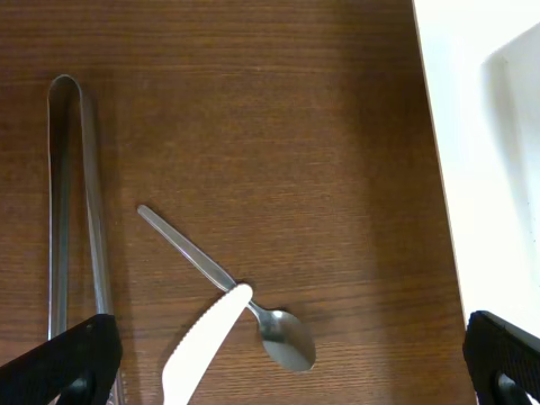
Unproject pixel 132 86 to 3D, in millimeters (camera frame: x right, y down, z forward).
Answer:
(-88, -75, 240)

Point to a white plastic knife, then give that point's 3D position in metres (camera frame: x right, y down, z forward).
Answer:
(204,344), at (-0.039, 0.085, 0.221)

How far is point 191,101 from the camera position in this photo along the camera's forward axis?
9.41 inches

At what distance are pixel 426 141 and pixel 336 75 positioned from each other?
0.242ft

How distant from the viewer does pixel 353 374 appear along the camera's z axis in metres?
0.221

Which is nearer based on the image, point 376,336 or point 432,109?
point 432,109

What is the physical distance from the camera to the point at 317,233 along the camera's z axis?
0.230 metres

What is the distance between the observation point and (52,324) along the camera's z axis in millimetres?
226

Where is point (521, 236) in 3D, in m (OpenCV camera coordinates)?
(0.164, 0.022, 0.226)

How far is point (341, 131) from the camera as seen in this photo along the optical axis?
0.775ft

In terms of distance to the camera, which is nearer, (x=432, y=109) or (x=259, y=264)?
(x=432, y=109)

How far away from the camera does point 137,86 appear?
240mm

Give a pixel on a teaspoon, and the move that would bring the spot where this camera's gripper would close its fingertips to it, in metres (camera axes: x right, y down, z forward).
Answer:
[215,270], offset (-0.039, 0.008, 0.133)

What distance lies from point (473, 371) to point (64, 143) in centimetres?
24.6

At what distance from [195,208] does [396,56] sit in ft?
0.548

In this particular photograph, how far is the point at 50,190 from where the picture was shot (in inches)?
9.20

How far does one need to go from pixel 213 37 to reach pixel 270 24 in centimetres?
3.9

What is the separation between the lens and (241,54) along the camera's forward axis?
0.242 meters
